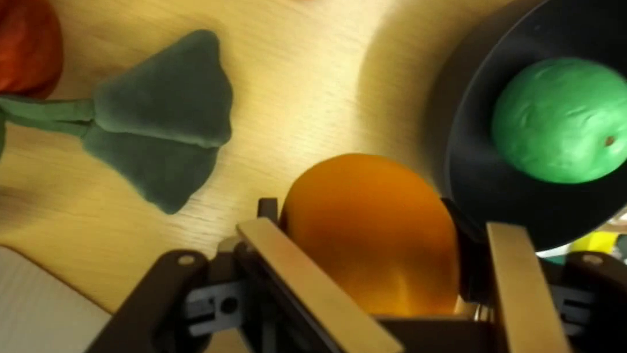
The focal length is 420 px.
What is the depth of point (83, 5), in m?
0.226
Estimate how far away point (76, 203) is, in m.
0.267
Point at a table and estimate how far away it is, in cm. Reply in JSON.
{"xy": [276, 78], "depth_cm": 26.4}
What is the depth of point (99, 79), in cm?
24.2
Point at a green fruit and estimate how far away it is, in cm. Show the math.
Location: (570, 121)
Edges: (553, 182), (583, 60)
Apparent span = sqrt((583 - 553)^2 + (182 - 60)^2) = 126 px
Physical span ≈ 7.5 cm
Depth = focal length * physical span / apparent span = 420 * 7.5 / 126 = 25.0 cm
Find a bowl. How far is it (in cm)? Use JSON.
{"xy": [524, 206], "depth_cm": 31.4}
